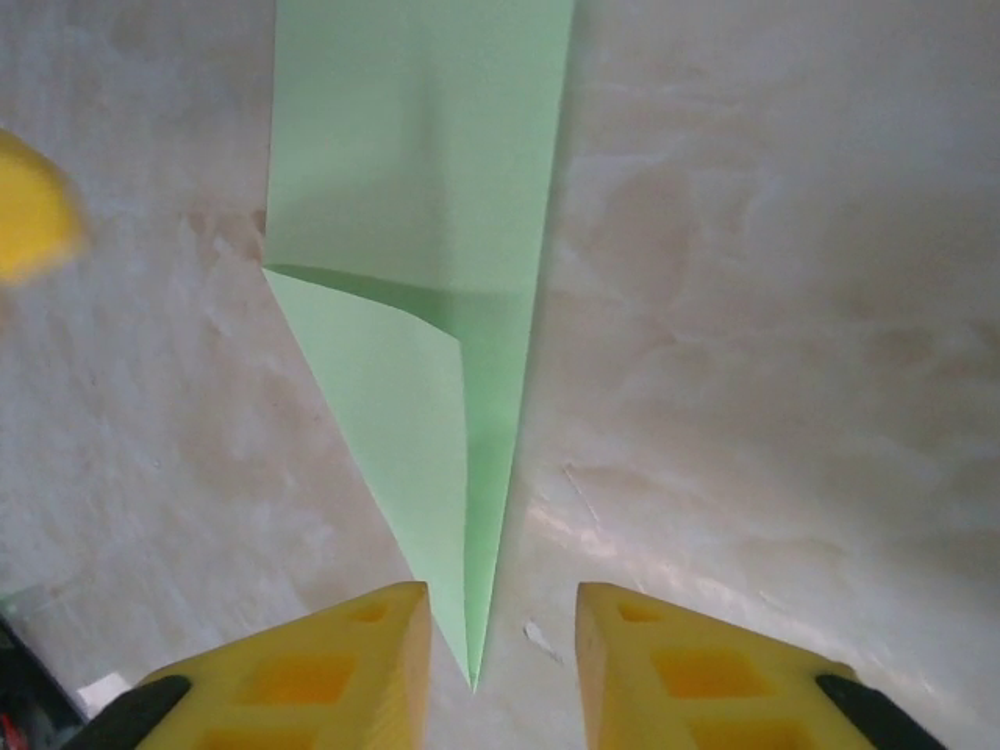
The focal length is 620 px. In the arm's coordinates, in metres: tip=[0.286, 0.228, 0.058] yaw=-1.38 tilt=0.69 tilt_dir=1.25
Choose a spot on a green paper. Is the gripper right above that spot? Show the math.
Green paper: pixel (417, 105)
Going straight down, the gripper lands at: (632, 522)
Gap right in the picture ~ -0.056 m
Gap up in the picture ~ 0.094 m
Picture right, in the arm's axes = (cos(yaw), sin(yaw)) = (cos(-1.38), sin(-1.38)) = (0.190, -0.982)
Picture up, in the arm's axes = (-sin(yaw), cos(yaw)) = (0.982, 0.190)
Move = gap right * picture right + gap up * picture up = -0.056 * (0.190, -0.982) + 0.094 * (0.982, 0.190) = (0.082, 0.073) m
Goal = tip + move = (0.286, 0.228) + (0.082, 0.073) = (0.368, 0.301) m
Distance to move = sqrt(0.082**2 + 0.073**2) = 0.110 m
Lined up (within 0.02 m)? 0.110 >= 0.02, so no
